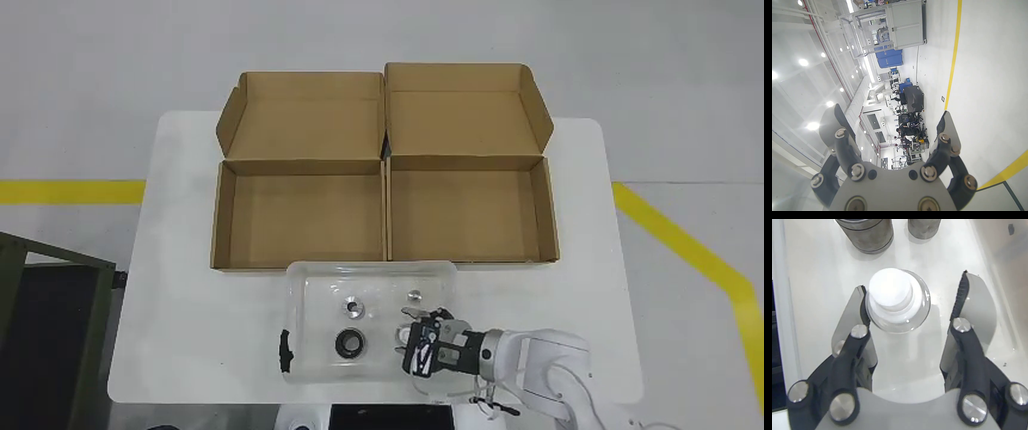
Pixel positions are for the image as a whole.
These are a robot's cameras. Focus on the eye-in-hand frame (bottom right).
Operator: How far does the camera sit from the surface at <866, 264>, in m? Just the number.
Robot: 0.20
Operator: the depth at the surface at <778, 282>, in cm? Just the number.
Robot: 11
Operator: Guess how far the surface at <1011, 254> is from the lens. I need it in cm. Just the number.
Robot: 15
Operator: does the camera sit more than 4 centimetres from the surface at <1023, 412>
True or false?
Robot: true
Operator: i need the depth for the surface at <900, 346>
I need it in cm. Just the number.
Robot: 20
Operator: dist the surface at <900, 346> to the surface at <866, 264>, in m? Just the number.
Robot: 0.10
